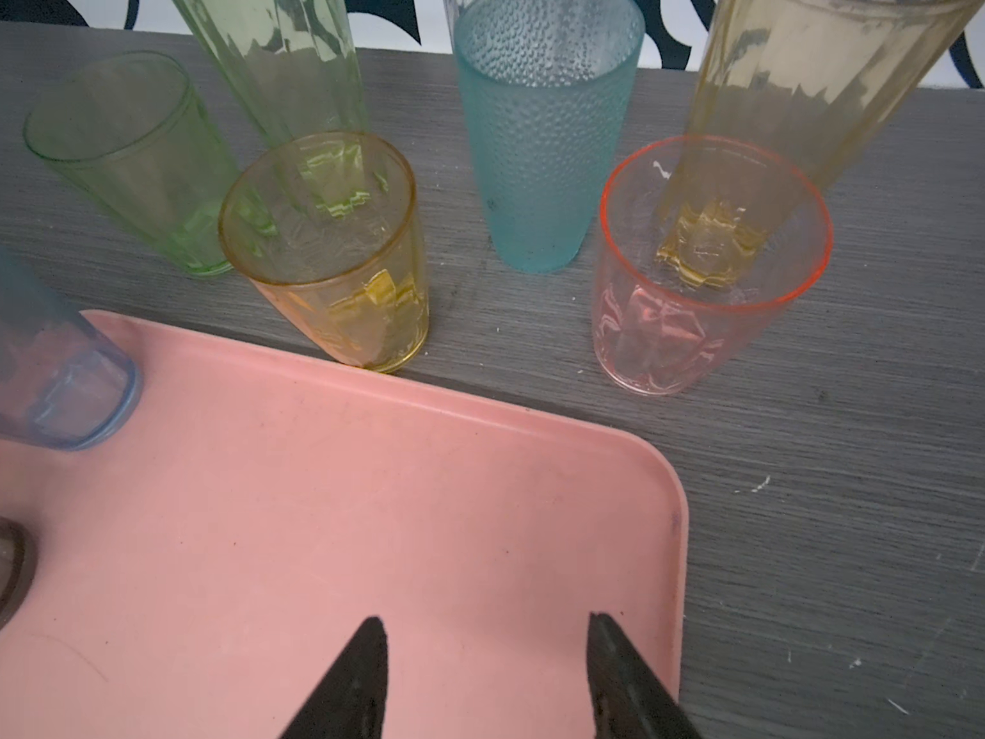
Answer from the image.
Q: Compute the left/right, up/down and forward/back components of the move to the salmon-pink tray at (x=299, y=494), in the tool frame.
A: left by 9.5 cm; down by 5.7 cm; forward by 11.3 cm
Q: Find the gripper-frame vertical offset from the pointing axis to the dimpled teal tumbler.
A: up by 12.9 cm
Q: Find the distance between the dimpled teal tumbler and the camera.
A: about 21.0 cm
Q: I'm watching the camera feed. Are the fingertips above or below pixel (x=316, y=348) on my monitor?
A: below
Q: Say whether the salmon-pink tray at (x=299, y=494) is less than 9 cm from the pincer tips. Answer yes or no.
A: no
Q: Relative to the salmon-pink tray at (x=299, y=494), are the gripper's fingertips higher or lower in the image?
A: lower
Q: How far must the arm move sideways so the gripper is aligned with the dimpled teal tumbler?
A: right by 3.1 cm
